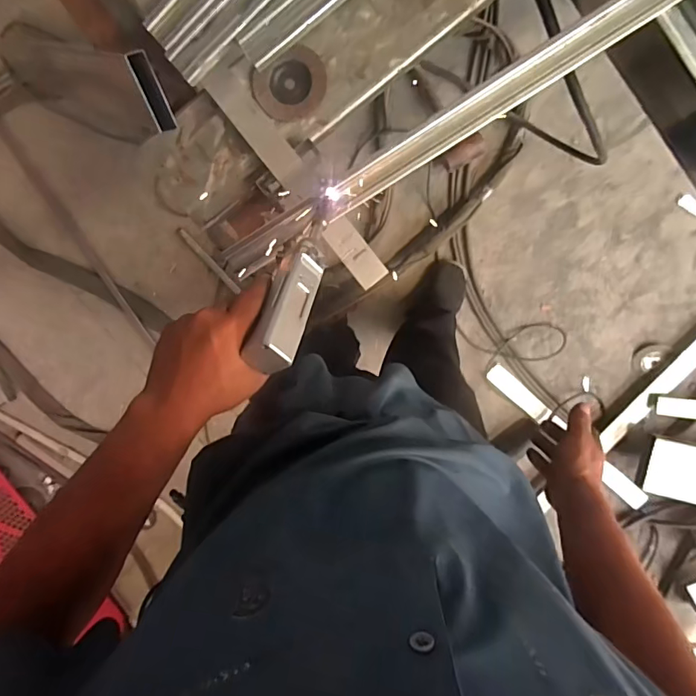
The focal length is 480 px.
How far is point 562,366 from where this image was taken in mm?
1455

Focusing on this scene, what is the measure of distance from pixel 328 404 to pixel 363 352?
867 mm

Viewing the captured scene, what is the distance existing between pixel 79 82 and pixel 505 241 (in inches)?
51.60

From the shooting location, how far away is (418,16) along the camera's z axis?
619mm

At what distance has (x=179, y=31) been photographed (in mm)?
499

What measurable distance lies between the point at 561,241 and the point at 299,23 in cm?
107.6

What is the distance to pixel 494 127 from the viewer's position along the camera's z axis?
50.17 inches

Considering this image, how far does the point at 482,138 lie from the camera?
1232 millimetres

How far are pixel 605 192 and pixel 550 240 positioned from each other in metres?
0.199

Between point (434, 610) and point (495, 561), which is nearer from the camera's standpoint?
point (434, 610)

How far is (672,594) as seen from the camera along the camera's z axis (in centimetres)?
164.9

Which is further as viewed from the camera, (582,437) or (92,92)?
(92,92)

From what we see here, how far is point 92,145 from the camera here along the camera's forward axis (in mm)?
1344

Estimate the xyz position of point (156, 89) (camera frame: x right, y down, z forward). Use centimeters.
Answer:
(-24.3, -32.9, 56.7)

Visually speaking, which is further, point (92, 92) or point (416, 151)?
point (92, 92)

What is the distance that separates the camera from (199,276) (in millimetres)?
1352

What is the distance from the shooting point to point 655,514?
1.577 meters

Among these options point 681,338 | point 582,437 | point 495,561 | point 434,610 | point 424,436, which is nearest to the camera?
point 434,610

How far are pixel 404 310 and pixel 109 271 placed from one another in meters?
0.868

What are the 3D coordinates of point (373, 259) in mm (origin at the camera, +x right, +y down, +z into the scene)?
(31, -121, 643)

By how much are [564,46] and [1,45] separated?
56.89 inches

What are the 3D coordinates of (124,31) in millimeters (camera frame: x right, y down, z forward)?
(-330, -467, 648)

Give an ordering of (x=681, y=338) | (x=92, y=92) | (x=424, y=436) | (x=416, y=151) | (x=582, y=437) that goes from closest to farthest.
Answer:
(x=424, y=436)
(x=416, y=151)
(x=582, y=437)
(x=92, y=92)
(x=681, y=338)
